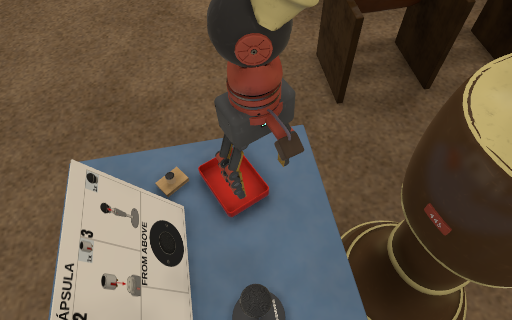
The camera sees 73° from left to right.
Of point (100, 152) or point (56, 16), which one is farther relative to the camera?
point (56, 16)

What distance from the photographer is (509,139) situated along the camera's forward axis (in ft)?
1.73

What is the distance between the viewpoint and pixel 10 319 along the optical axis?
1491 millimetres

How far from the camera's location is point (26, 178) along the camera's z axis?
188.1 centimetres

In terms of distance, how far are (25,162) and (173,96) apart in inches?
35.54

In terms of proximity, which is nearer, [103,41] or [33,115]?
[33,115]

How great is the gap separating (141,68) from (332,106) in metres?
1.28

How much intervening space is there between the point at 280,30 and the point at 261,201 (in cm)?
59.9

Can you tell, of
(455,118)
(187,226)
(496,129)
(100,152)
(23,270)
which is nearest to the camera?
(496,129)

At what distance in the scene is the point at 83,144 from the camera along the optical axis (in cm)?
199.3

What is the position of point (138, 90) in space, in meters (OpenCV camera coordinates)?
(-0.747, -0.442, 2.213)

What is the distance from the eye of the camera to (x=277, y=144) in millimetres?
389

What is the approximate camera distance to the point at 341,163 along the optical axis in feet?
6.10

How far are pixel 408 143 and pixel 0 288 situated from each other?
2127 mm

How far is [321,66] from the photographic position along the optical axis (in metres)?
2.26

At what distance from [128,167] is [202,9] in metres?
2.09

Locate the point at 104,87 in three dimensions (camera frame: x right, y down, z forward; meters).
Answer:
(-0.975, -0.467, 2.239)

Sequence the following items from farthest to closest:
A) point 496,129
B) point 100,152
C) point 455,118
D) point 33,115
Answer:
point 33,115
point 100,152
point 455,118
point 496,129

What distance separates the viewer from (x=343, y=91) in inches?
78.92

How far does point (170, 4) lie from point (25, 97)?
4.088 ft

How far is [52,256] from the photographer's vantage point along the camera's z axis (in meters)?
1.64

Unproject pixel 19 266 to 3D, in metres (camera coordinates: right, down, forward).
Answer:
(-1.099, 0.495, 1.617)

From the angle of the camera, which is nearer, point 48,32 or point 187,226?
point 187,226
